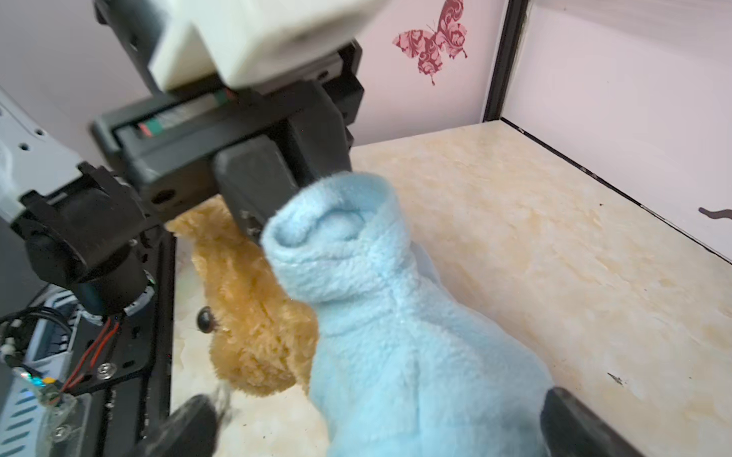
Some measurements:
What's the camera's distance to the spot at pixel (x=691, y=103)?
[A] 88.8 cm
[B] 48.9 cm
B
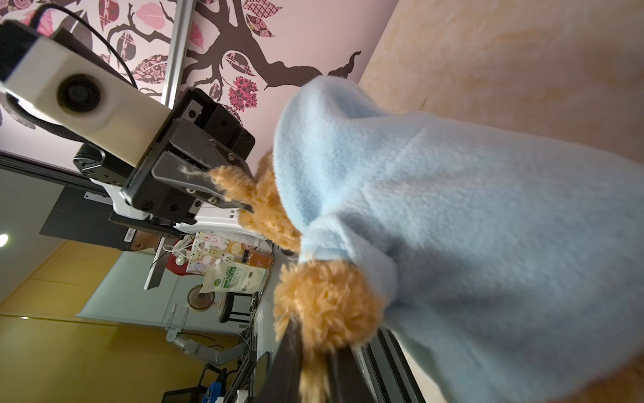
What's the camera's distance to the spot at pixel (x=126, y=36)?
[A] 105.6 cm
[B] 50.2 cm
B
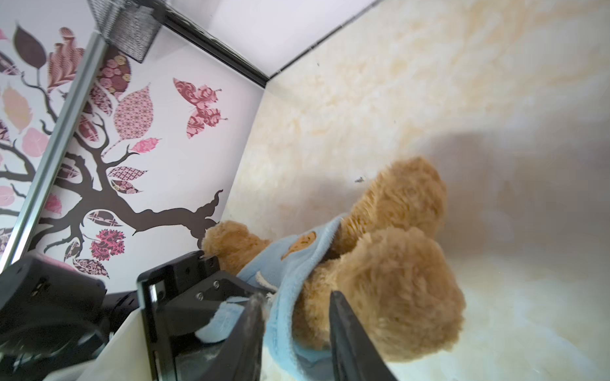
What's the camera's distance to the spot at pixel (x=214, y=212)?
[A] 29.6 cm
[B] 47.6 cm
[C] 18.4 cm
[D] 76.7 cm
D
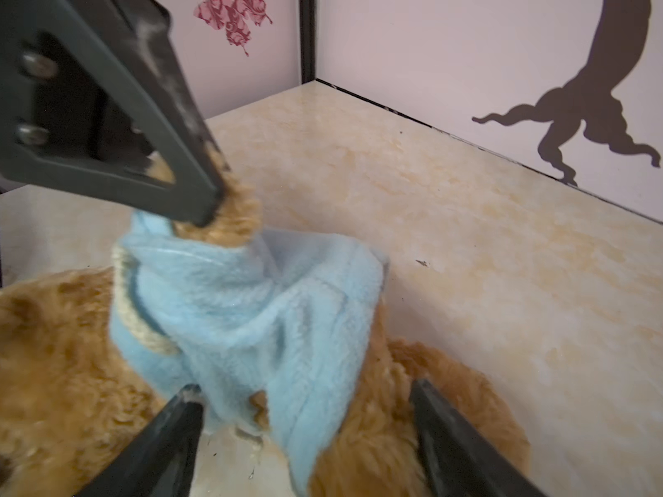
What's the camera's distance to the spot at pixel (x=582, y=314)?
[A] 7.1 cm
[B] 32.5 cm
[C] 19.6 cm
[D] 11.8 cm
B
